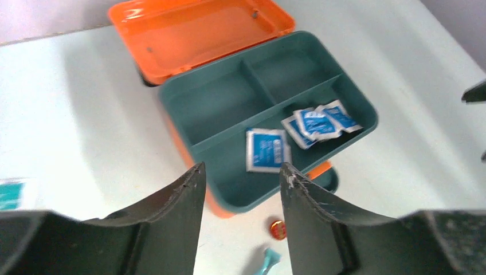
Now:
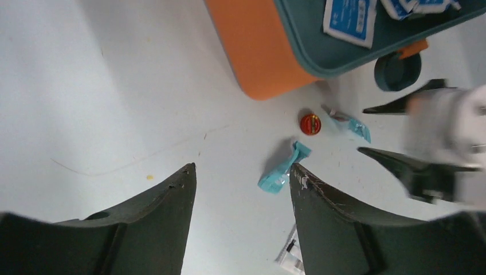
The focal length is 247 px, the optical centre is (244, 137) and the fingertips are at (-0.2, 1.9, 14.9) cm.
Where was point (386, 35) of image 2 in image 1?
[302, 160]
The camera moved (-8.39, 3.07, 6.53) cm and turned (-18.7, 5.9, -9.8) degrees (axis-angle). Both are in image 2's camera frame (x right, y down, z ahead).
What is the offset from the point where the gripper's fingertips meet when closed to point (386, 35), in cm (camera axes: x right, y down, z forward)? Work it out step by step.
In image 1: (302, 160)
Lens distortion: small
With the camera's turn undone = (302, 160) rotated by (18.7, -5.9, 9.8) degrees = (279, 86)
Parallax in x = 279 - 386 = -107 px
Pixels from centre = 279 - 244 = 35 px
Depth = (focal length * move right - pixels from centre * move ahead) / parallax = (247 * (-8.39) - 35 * 6.53) / (-107) = (-2072.33 - 228.55) / (-107) = -2300.88 / (-107) = 21.5 cm
Right of the camera ≈ 12.5 cm
Down from the camera ≈ -9.0 cm
Offset = (right, down, depth) - fingertips = (12.5, -9.0, 21.5) - (-0.2, 1.9, 14.9) = (12.7, -10.9, 6.6) cm
Between the fingers? no
